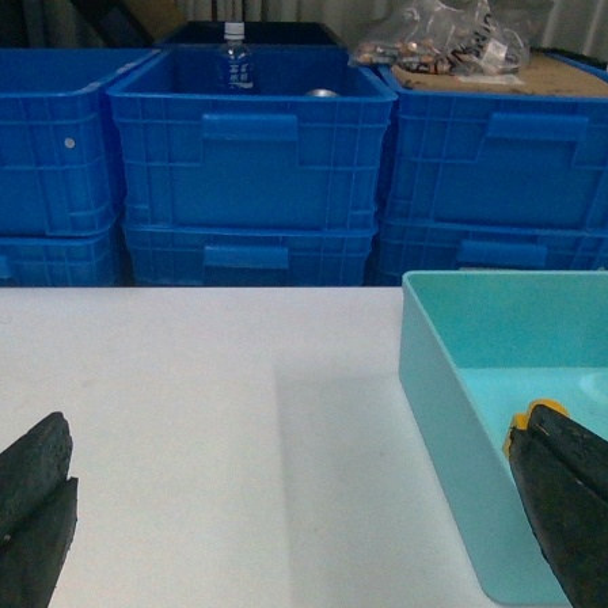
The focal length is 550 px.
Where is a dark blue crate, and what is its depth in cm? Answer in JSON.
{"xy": [406, 247], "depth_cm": 70.3}
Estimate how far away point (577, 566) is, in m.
0.088
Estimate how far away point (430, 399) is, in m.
0.399
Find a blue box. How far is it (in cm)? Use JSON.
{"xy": [171, 255], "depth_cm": 68.1}
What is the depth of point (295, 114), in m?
0.581
